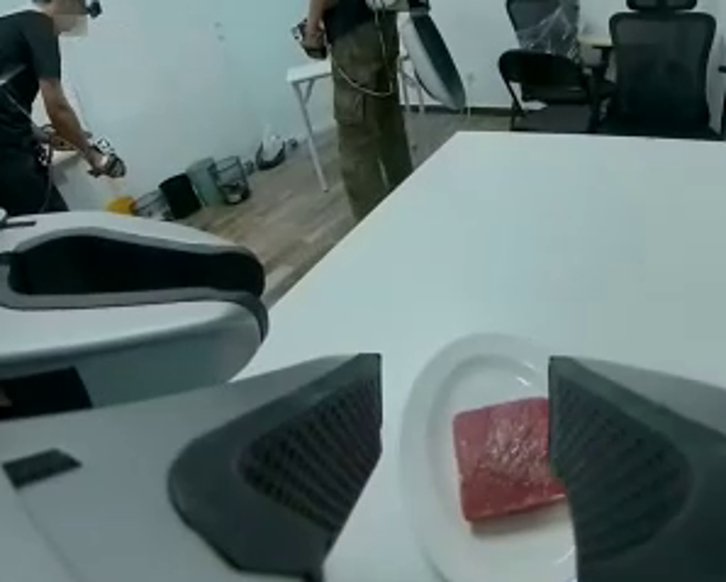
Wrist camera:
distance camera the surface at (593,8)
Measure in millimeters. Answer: I'd say 1616 mm.
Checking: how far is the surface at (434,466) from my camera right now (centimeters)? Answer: The surface at (434,466) sits about 21.8 cm away.
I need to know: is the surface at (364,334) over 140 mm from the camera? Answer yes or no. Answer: yes
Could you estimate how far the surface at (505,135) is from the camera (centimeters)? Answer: Depth: 56.3 cm.
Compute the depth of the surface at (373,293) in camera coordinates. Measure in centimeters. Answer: Depth: 35.7 cm.
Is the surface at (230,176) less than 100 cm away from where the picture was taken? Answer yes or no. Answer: no
